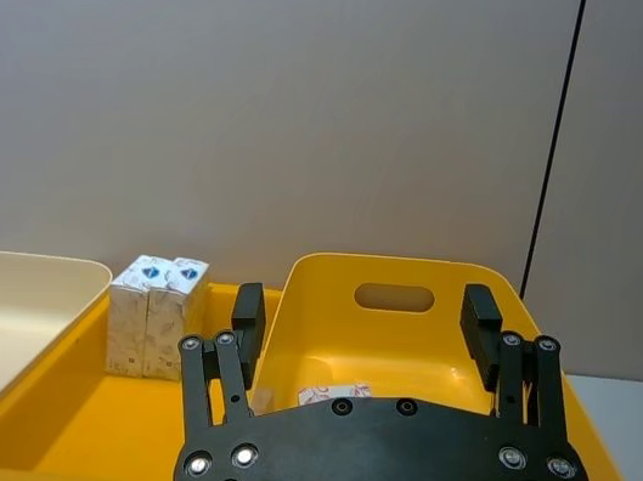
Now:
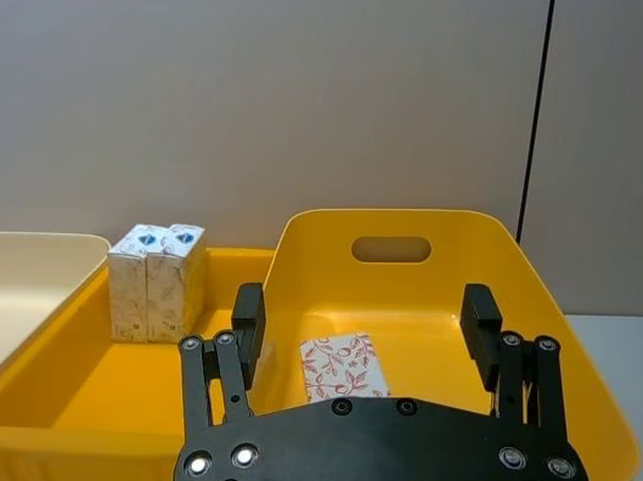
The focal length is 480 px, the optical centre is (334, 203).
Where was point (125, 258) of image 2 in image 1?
[128, 290]
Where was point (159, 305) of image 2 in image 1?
[158, 340]
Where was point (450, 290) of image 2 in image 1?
[451, 342]
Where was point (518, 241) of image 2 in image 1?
[521, 297]
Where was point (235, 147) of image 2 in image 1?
[246, 186]
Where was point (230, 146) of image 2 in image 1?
[241, 184]
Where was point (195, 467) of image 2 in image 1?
on the gripper
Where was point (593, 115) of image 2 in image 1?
[602, 180]
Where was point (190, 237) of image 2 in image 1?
[194, 273]
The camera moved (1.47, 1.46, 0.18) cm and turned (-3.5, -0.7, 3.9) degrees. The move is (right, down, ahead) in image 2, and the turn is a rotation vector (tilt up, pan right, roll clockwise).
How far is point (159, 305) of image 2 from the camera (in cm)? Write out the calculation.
Match in image 1: (158, 340)
Lens distortion: small
Corrected for the turn = (158, 340) rotated by (3.5, 0.7, -3.9) degrees = (176, 319)
Shift in x = 176 - 159 = 17 px
Pixels from centre = 176 - 334 = -158 px
Depth = (focal length * move right - pixels from centre * move ahead) / shift = (480 * 1.47 - (-158) * 0.18) / 17 = (705.6 - (-28.44)) / 17 = 734.04 / 17 = 43.2 cm
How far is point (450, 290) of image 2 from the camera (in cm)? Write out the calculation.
Match in image 1: (451, 342)
Lens distortion: small
Corrected for the turn = (451, 342) rotated by (3.5, 0.7, -3.9) degrees = (464, 303)
Shift in x = 464 - 450 = 14 px
Pixels from centre = 464 - 334 = 130 px
Depth = (focal length * move right - pixels from centre * move ahead) / shift = (480 * 1.47 - 130 * 0.18) / 14 = (705.6 - 23.4) / 14 = 682.2 / 14 = 48.7 cm
